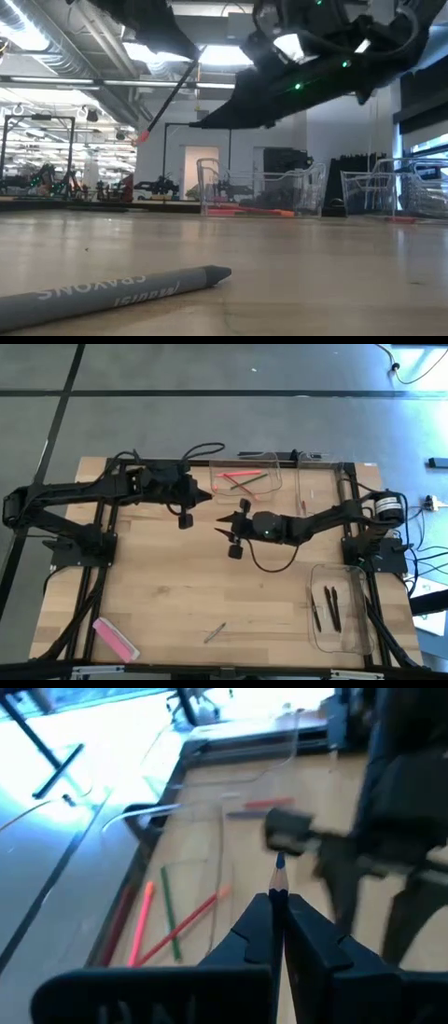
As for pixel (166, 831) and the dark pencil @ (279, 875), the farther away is pixel (166, 831).
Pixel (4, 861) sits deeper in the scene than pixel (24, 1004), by 31.8 inches.
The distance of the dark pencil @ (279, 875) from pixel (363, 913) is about 11.9 inches.
